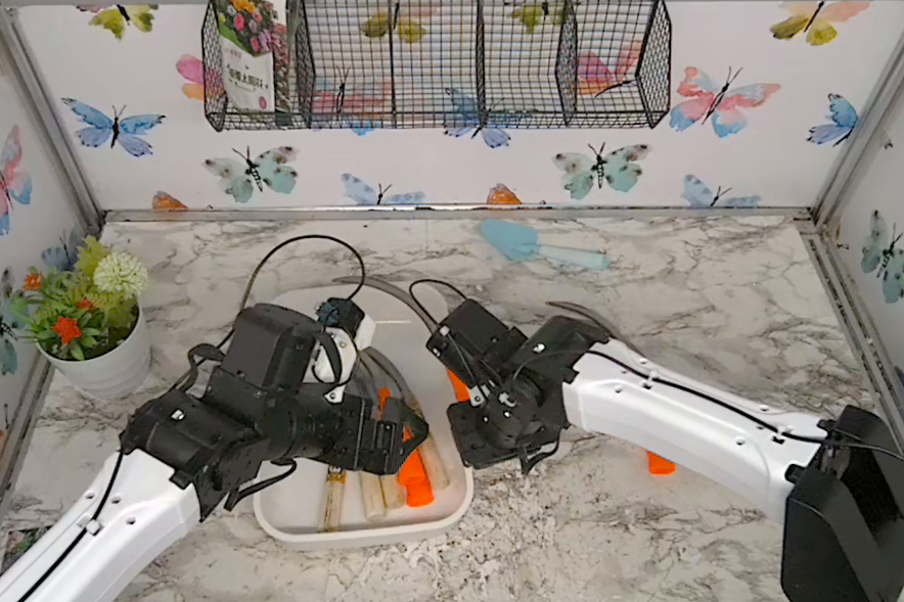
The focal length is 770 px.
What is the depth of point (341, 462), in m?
0.672
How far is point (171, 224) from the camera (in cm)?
124.9
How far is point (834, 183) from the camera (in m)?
1.205
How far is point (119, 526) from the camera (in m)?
0.482
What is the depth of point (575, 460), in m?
0.964
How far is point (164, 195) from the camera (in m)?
1.255
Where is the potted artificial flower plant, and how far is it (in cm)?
(87, 324), 91.6 cm
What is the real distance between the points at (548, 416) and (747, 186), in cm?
79.9
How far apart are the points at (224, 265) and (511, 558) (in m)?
0.607
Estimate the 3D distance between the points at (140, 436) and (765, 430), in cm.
42.1
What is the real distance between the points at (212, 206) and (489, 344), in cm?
73.8
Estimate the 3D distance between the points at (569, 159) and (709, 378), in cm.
40.4
